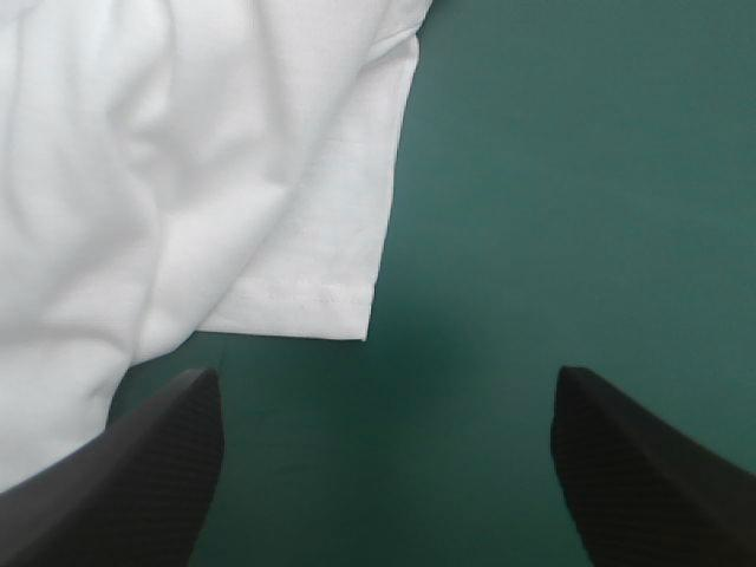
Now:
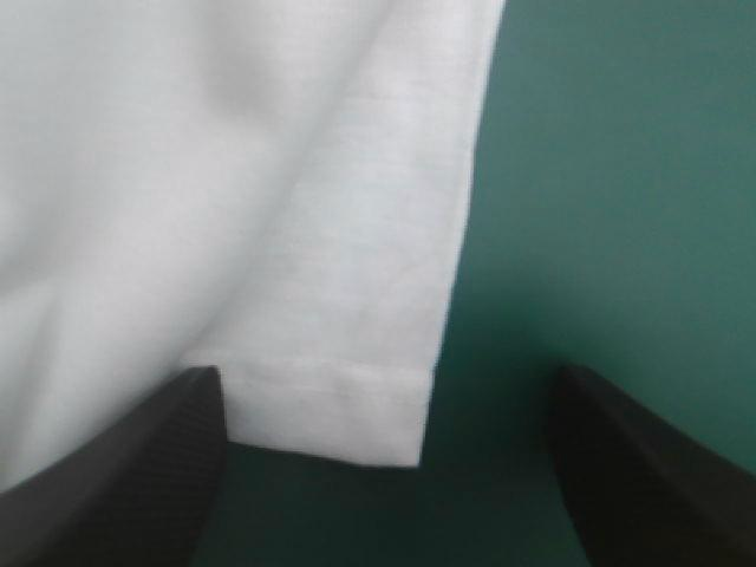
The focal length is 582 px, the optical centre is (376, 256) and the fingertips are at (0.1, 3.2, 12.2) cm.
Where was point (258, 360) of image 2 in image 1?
[277, 283]
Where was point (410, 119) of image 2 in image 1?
[360, 152]
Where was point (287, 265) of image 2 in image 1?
[295, 229]
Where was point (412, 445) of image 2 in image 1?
[362, 327]
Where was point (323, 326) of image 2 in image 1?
[314, 263]
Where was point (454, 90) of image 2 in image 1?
[383, 137]
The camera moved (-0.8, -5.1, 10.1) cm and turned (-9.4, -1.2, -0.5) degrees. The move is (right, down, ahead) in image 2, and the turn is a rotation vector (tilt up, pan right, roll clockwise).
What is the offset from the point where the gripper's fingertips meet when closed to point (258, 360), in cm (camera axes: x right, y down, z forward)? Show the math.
Same point in image 1: (277, 283)
Lens distortion: small
Without the rotation = (277, 283) rotated by (9.4, 1.2, 0.5) degrees = (289, 186)
Disparity in y = 186 - 360 = -174 px
Pixels from centre = 186 - 256 = -70 px
Depth = (focal length * move down - pixels from centre * move ahead) / disparity = (582 * (-5.1) - (-70) * 10.1) / (-174) = (-2968.2 - (-707)) / (-174) = -2261.2 / (-174) = 13.0 cm
Right of the camera = (x - centre x) * depth / focal length = (258 - 376) * 13.0 / 582 = -2.6 cm
Down from the camera = (y - centre y) * depth / focal length = (360 - 256) * 13.0 / 582 = 2.3 cm
From the fingertips = (right, down, depth) - fingertips = (-2.6, 2.3, 13.0) - (0.1, 3.2, 12.2) = (-2.7, -0.9, 0.8) cm
Is that point where the fingertips would close? maybe
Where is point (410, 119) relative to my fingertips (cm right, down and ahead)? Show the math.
Same point in image 1: (360, 152)
Lens distortion: small
Without the rotation = (360, 152) rotated by (9.4, 1.2, 0.5) degrees = (373, 50)
Disparity in y = 50 - 119 = -69 px
Pixels from centre = 50 - 256 = -206 px
Depth = (focal length * move down - pixels from centre * move ahead) / disparity = (582 * (-5.1) - (-206) * 10.1) / (-69) = (-2968.2 - (-2080.6)) / (-69) = -887.6 / (-69) = 12.9 cm
Right of the camera = (x - centre x) * depth / focal length = (410 - 376) * 12.9 / 582 = 0.8 cm
Down from the camera = (y - centre y) * depth / focal length = (119 - 256) * 12.9 / 582 = -3.0 cm
From the fingertips = (right, down, depth) - fingertips = (0.8, -3.0, 12.9) - (0.1, 3.2, 12.2) = (0.7, -6.2, 0.7) cm
Is that point where the fingertips would close? no
